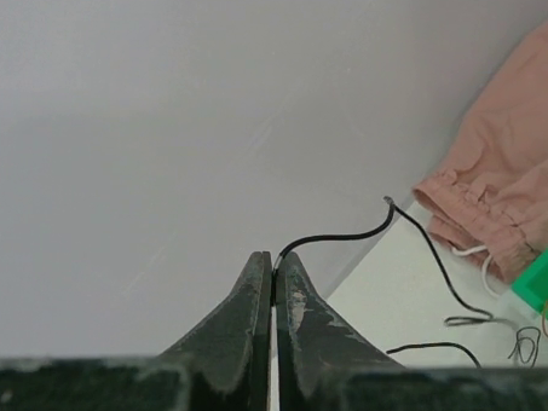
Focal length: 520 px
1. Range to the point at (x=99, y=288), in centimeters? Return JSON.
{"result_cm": 61.2}
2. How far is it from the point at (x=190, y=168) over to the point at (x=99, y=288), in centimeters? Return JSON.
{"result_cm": 17.7}
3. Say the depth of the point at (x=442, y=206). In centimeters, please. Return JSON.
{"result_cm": 61.3}
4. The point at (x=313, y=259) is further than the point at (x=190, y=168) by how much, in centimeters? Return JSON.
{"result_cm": 13.2}
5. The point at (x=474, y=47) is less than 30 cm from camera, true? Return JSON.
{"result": false}
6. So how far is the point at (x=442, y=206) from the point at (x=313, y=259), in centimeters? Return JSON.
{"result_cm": 19.4}
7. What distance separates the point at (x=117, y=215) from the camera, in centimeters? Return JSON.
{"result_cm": 58.1}
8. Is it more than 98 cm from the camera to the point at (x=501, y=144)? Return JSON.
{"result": false}
